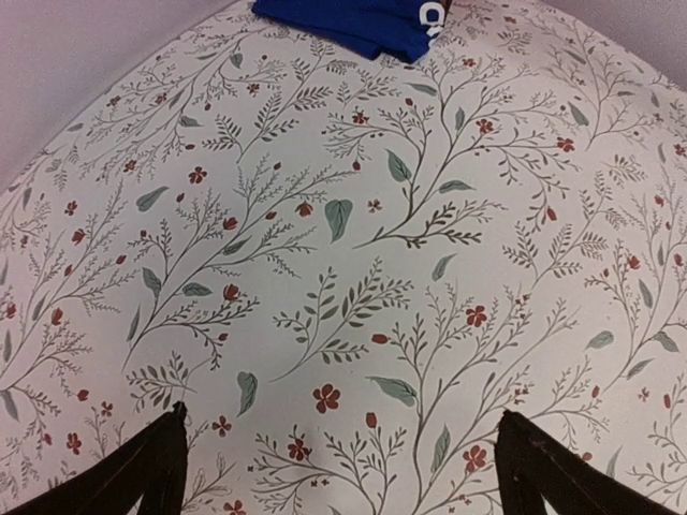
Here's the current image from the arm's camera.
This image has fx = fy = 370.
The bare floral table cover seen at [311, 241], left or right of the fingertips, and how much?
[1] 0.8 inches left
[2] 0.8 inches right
1
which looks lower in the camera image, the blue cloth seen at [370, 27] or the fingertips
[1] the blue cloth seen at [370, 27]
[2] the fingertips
2
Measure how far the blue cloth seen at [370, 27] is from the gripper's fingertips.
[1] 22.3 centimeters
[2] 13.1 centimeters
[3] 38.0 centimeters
3
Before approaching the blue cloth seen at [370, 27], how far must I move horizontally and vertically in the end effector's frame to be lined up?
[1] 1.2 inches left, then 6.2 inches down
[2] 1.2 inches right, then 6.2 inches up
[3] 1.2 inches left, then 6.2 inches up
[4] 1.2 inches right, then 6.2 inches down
2
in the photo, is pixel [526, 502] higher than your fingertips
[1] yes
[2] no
2
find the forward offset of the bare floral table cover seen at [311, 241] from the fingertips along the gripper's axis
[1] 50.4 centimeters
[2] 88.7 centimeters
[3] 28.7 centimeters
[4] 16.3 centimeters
4
